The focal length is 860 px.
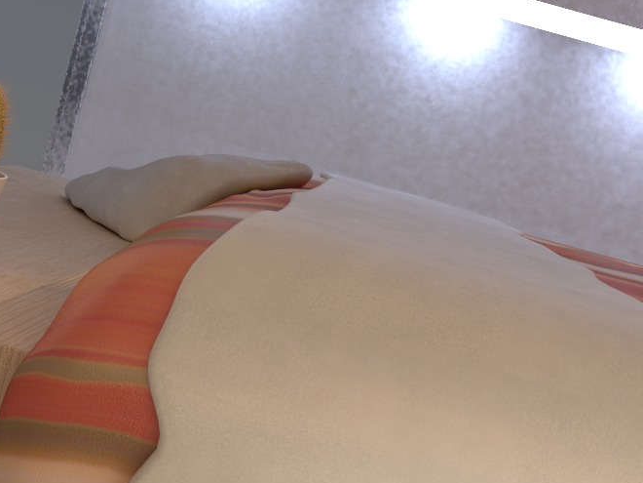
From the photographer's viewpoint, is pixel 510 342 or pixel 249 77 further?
pixel 249 77

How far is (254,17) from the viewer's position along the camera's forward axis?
3720 millimetres

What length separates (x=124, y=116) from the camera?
3799 millimetres

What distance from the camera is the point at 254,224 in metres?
0.84

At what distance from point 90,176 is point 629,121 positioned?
2522 mm

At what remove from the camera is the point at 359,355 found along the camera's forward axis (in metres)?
0.72

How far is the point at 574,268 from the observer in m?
1.27

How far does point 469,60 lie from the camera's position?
145 inches

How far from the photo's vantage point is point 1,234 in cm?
148

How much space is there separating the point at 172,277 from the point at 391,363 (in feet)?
0.67

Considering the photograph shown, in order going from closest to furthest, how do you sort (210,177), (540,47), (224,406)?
(224,406) → (210,177) → (540,47)

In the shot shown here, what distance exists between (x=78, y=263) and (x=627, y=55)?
2934 millimetres

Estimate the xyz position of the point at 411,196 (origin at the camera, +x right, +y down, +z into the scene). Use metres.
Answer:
(0.23, -0.12, 2.23)

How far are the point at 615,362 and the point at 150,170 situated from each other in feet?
4.12

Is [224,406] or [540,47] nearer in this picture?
[224,406]

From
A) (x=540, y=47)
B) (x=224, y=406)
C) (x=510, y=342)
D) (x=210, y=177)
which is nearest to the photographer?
(x=224, y=406)

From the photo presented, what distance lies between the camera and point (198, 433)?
68cm

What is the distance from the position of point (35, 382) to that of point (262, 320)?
0.60 ft

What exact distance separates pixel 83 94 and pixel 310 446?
3.37 meters

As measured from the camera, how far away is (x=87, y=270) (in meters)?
1.12

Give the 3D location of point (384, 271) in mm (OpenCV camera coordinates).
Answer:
(59, 28, 805)

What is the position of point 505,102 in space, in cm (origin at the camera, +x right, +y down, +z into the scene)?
(80, -60, 369)
